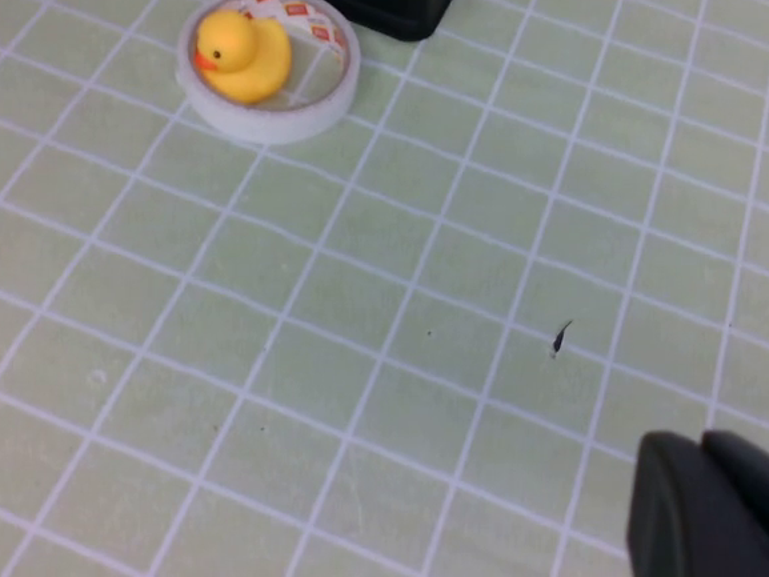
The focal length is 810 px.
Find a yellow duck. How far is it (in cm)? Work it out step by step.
Pixel: (244, 53)
Opposite edges: (196, 47), (291, 68)
Apparent span = √((291 − 196)² + (68 − 47)²) = 97 px
Real span ≈ 5.0 cm
Depth = focal length × real span / apparent span = 810 × 5.0 / 97 = 41.8 cm
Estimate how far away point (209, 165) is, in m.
0.400
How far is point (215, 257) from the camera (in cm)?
37.7
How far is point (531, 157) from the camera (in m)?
0.430
